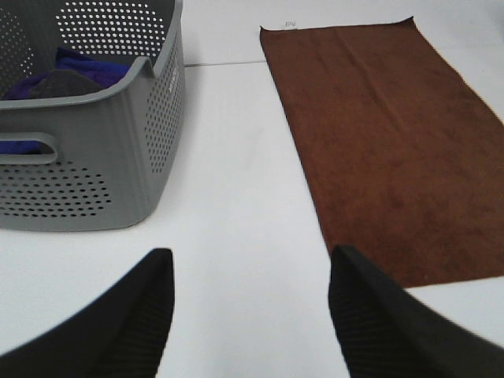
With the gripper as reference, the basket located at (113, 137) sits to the left.
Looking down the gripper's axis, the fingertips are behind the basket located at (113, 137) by 24.2 centimetres.
